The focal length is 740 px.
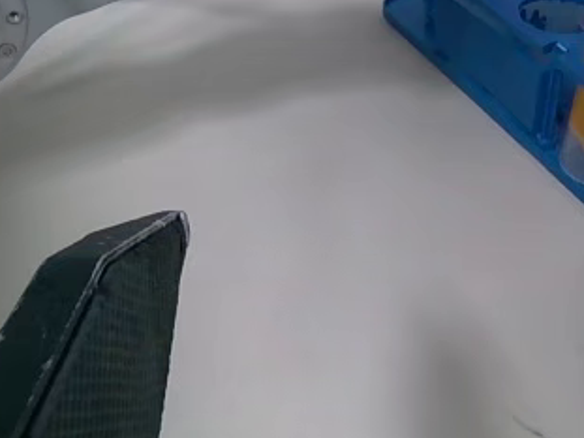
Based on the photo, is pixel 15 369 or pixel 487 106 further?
pixel 487 106

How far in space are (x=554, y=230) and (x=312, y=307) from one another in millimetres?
85

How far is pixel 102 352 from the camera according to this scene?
0.07 metres

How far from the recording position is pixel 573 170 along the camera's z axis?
24.7cm

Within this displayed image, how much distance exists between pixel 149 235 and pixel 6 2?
0.16m

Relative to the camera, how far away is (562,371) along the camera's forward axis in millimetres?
198

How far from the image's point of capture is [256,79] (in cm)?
30.8

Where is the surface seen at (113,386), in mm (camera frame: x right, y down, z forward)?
(-17, 16, 75)

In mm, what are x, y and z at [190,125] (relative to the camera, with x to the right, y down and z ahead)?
(-38, -36, 288)

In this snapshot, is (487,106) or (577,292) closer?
(577,292)

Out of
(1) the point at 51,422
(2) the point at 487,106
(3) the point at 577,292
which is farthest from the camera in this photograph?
(2) the point at 487,106

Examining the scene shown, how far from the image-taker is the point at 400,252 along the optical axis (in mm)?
235

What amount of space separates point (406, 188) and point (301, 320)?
2.64 inches

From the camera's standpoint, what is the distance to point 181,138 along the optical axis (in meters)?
0.28

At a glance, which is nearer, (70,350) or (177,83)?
(70,350)

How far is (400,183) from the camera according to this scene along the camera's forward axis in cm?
25.9

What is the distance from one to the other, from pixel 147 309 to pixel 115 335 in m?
0.01

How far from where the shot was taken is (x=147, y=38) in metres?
0.33

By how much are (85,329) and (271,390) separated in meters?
0.14

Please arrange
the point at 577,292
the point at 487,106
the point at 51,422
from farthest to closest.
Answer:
the point at 487,106
the point at 577,292
the point at 51,422

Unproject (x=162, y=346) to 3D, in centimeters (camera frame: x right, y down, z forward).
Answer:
(-1.5, 1.5, 9.2)

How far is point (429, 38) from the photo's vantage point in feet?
1.02
